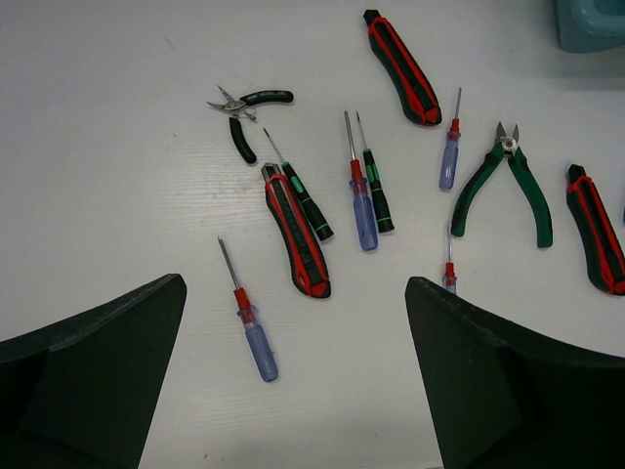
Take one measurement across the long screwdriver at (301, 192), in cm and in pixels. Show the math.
True size ≈ 14.8 cm
Edges: (264, 128), (327, 238)
Size in the image = √((327 − 264)² + (238 − 128)²) = 127 px
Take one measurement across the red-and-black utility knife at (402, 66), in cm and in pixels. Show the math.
True size ≈ 3.3 cm
Edges: (388, 73), (415, 60)
Size in the image = √((415 − 388)² + (73 − 60)²) = 30 px
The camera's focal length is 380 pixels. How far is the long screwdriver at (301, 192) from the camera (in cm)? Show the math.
Distance = focal length × true size ÷ size in the image = 380 × 14.8 ÷ 127 = 44.3 cm
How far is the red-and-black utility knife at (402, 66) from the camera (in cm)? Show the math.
Distance = focal length × true size ÷ size in the image = 380 × 3.3 ÷ 30 = 41.8 cm
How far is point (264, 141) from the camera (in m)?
0.438
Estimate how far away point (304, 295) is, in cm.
42.1
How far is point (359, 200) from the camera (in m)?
0.425
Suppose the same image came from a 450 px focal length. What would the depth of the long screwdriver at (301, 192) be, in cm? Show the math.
Distance = focal length × true size ÷ size in the image = 450 × 14.8 ÷ 127 = 52.4 cm
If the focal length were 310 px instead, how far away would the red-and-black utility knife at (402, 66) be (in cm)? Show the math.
Distance = focal length × true size ÷ size in the image = 310 × 3.3 ÷ 30 = 34.1 cm
